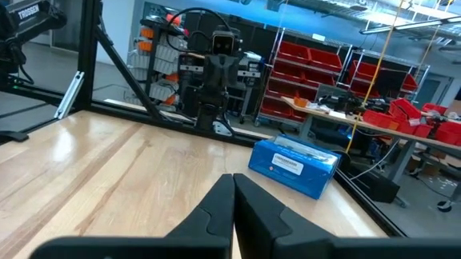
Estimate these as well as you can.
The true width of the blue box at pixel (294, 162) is 166 millimetres.
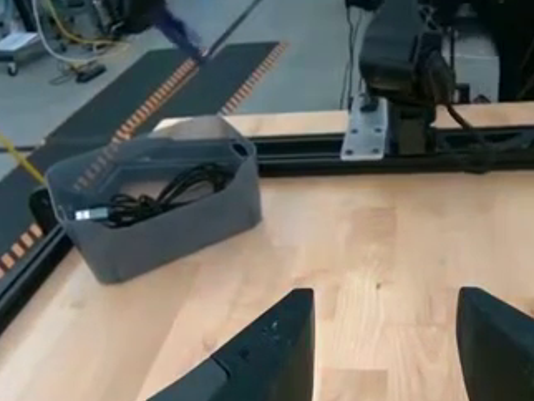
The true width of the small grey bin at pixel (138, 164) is 183 millimetres.
